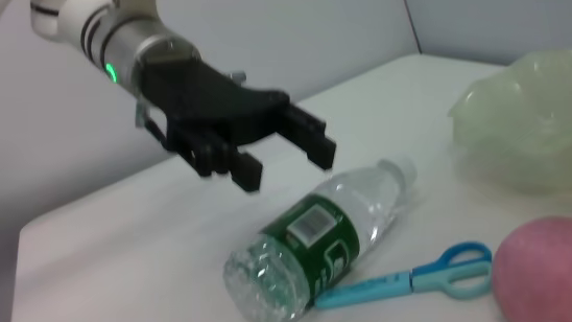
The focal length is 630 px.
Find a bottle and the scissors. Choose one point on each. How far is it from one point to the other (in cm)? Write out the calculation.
Bottle: pixel (298, 257), depth ≈ 41.3 cm
Scissors: pixel (439, 275), depth ≈ 41.9 cm
Gap in the image plane ≈ 9.4 cm
Depth gap = 41.9 − 41.3 = 0.6 cm
Total distance = √(gap in the image plane² + depth gap²) = √(9.4² + 0.6²) = 9.4 cm
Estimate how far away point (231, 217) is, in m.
0.625
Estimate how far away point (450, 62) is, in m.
0.890
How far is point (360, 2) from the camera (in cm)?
96.9
